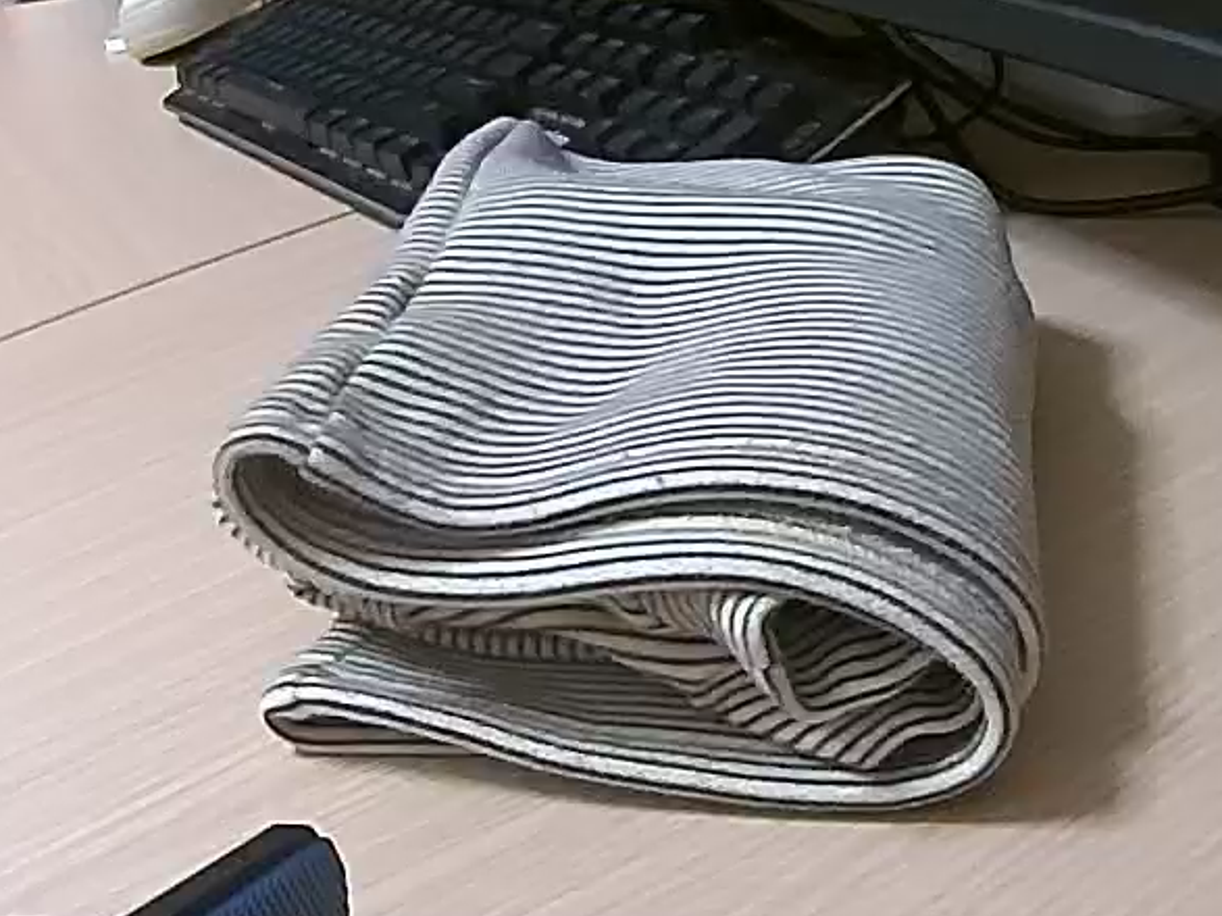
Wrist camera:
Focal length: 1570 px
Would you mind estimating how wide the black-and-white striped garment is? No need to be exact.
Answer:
Probably around 15 centimeters.
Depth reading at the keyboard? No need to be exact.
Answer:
It's 63 centimeters away.
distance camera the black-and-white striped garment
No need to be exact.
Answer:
Around 27 centimeters.
